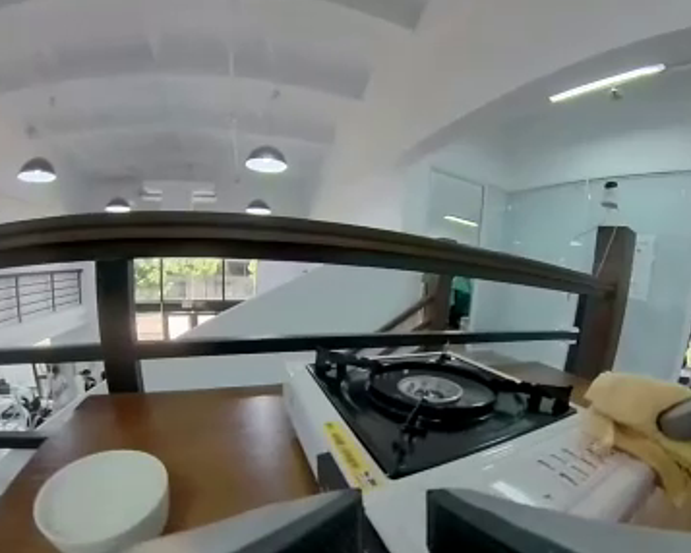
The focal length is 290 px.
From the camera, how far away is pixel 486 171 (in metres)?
3.86

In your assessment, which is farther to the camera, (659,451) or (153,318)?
(153,318)

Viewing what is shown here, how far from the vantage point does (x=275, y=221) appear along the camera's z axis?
548mm

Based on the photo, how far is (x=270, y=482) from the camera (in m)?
0.23

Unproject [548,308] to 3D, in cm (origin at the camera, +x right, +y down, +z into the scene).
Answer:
(248.7, 29.0, 309.2)

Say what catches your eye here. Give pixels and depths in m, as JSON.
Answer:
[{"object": "stove", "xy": [434, 410], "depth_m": 0.207}, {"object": "cloth", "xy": [651, 422], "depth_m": 0.130}]

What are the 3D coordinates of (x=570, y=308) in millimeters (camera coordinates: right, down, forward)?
(2579, 251, 2805)

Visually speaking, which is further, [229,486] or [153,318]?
[153,318]

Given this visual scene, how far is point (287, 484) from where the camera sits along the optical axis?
0.762ft

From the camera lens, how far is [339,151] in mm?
5123

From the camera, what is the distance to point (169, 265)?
7.07m

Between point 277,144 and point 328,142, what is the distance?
3.130ft

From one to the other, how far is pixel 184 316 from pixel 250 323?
21.309ft

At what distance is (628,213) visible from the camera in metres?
2.32

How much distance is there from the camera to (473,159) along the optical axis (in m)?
3.78

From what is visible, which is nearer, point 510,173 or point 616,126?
point 616,126

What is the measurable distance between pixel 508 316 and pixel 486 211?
154.6 centimetres

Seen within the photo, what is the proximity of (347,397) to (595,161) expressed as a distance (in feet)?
13.04
